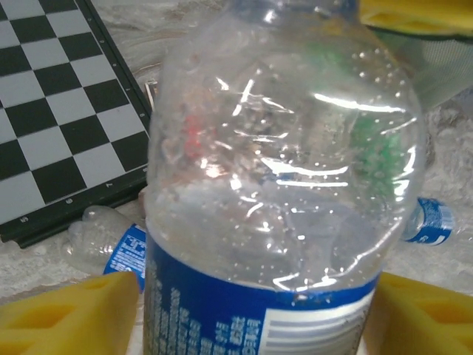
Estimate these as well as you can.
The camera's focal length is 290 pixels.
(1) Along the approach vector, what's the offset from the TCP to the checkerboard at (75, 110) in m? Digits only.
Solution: 0.250
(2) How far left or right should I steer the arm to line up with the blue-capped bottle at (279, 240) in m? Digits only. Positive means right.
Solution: 0.008
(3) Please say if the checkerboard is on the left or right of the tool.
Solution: left
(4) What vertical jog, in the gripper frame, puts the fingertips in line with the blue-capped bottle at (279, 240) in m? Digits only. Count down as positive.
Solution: -0.031
